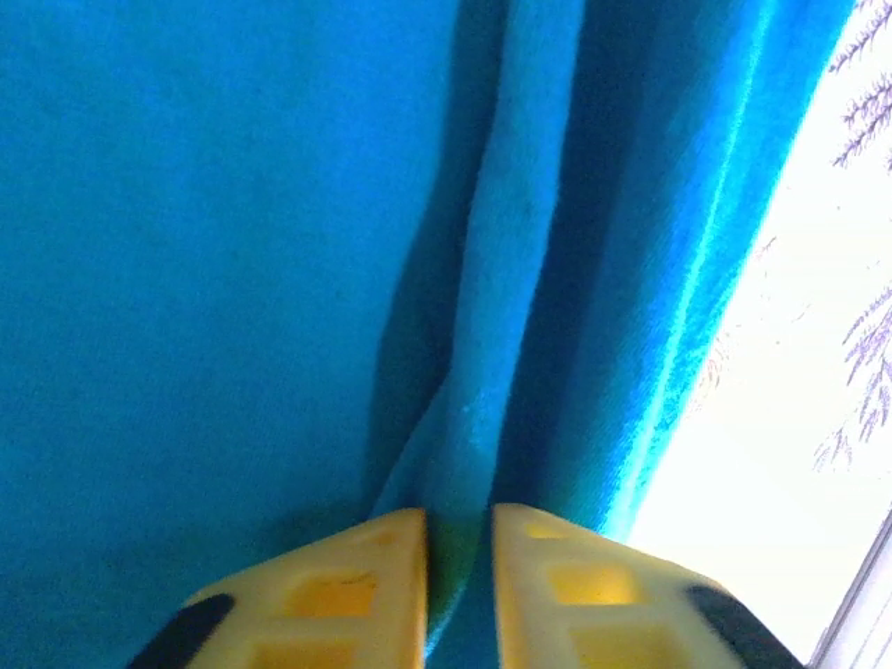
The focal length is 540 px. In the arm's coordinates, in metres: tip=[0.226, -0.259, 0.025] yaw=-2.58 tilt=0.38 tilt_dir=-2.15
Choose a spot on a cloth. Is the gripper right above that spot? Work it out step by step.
Cloth: at (351, 261)
Where the gripper would land: (461, 534)
Gap right in the picture ≈ -0.015 m
Gap up in the picture ≈ 0.047 m
Picture right, in the arm's axes = (cos(yaw), sin(yaw)) = (cos(-2.58), sin(-2.58)) = (-0.846, -0.533)
Picture up, in the arm's axes = (-sin(yaw), cos(yaw)) = (0.533, -0.846)
Move = gap right × picture right + gap up × picture up = -0.015 × (-0.846, -0.533) + 0.047 × (0.533, -0.846) = (0.038, -0.032) m
New position = tip + move = (0.226, -0.259) + (0.038, -0.032) = (0.264, -0.291) m
Distance to move = √(0.038² + (-0.032)²) = 0.050 m
Lined up (within 0.02 m)? 0.050 ≥ 0.02, so no
